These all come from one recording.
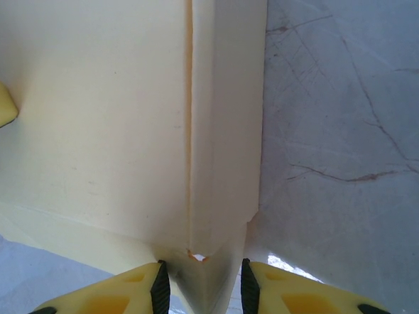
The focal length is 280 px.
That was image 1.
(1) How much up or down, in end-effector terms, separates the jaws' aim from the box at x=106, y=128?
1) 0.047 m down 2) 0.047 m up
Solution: 2)
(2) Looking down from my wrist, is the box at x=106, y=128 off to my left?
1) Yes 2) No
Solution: 1)
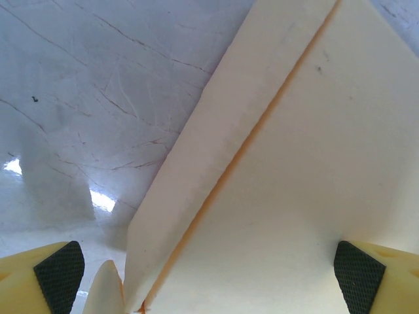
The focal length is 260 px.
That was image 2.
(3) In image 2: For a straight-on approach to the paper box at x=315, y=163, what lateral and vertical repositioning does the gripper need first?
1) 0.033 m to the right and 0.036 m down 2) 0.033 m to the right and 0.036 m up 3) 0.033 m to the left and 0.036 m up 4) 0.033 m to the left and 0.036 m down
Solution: 2)
